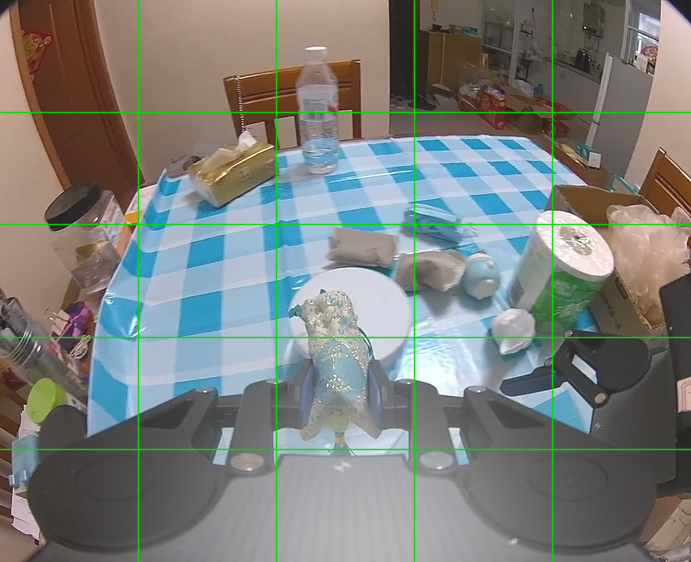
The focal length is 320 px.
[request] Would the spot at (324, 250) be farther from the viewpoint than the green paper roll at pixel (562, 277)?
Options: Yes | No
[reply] Yes
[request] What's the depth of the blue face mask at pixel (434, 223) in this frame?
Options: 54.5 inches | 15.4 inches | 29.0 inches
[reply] 15.4 inches
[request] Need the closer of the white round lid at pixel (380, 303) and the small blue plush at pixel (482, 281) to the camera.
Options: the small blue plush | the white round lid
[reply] the white round lid
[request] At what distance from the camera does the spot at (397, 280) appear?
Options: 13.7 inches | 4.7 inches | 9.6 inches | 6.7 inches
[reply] 13.7 inches
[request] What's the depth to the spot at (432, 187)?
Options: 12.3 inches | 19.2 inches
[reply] 19.2 inches
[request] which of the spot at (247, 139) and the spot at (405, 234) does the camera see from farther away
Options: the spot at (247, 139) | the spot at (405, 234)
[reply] the spot at (247, 139)
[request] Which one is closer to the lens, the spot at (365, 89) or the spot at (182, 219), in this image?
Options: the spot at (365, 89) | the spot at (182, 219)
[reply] the spot at (182, 219)
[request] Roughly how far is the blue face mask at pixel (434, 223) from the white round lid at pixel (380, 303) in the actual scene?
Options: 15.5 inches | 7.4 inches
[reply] 7.4 inches
